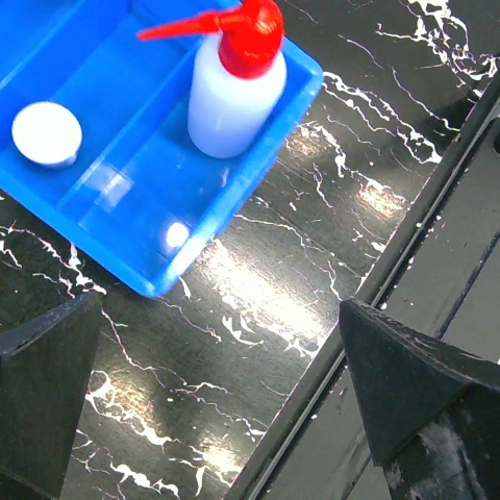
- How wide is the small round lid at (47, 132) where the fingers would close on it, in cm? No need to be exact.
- Roughly 5 cm.
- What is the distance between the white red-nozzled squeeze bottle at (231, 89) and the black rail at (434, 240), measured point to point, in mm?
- Around 244 mm.
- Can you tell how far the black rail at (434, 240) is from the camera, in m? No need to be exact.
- 0.37 m from the camera.
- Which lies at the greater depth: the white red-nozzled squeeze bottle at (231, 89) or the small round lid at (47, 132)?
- The small round lid is the farther one.
